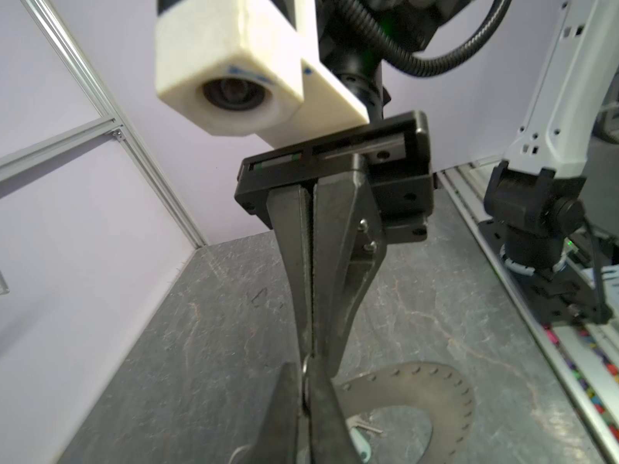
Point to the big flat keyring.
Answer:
[444,385]

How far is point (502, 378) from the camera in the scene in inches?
11.98

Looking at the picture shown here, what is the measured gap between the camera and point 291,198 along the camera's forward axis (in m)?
0.12

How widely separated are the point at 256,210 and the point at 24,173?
1.972 ft

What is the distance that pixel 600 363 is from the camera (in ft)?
0.96

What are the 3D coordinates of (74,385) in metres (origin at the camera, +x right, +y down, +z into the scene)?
(-0.446, 0.271, 0.474)

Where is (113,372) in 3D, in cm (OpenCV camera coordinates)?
(-40.1, 26.8, 51.5)

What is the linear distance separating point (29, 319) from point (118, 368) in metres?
0.18

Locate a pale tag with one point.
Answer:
(362, 444)

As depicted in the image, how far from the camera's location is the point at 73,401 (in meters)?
0.47

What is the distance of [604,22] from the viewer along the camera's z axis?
24.7cm

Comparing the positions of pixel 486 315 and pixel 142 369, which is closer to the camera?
pixel 486 315

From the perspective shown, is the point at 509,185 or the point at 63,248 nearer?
the point at 509,185

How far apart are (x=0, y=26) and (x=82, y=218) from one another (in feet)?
1.17

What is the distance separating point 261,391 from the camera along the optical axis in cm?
38.2

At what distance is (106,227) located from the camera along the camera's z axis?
58.9 cm

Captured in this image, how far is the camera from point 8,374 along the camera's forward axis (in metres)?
0.40

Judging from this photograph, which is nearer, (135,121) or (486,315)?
(486,315)

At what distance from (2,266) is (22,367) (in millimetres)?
162
